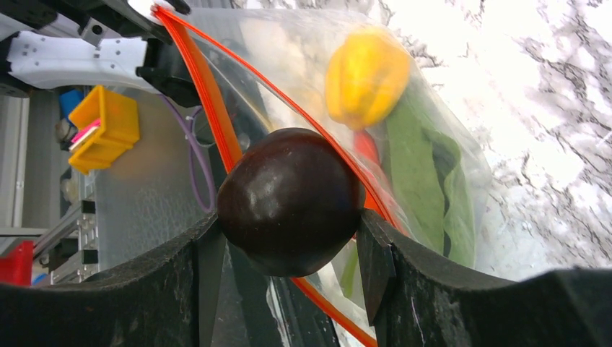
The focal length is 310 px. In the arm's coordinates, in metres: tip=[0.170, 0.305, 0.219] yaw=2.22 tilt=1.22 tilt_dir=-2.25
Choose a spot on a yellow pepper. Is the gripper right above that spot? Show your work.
Yellow pepper: pixel (368, 69)
Going straight down, the gripper lands at: (293, 214)
Gap right in the image: about 0.000 m
Gap up in the image: about 0.146 m
Image right, in the arm's axes = (cos(yaw), sin(yaw)) = (cos(2.22), sin(2.22)) = (-0.605, 0.797)
Image up, in the arm's axes = (-sin(yaw), cos(yaw)) = (-0.797, -0.605)
Move = gap right * image right + gap up * image up = 0.000 * (-0.605, 0.797) + 0.146 * (-0.797, -0.605) = (-0.116, -0.088) m
Target = tip + move = (0.170, 0.305) + (-0.116, -0.088) = (0.054, 0.217) m
Length of the move = sqrt((-0.116)^2 + (-0.088)^2) = 0.146 m
Lined up (within 0.02 m)? 0.146 >= 0.02, so no
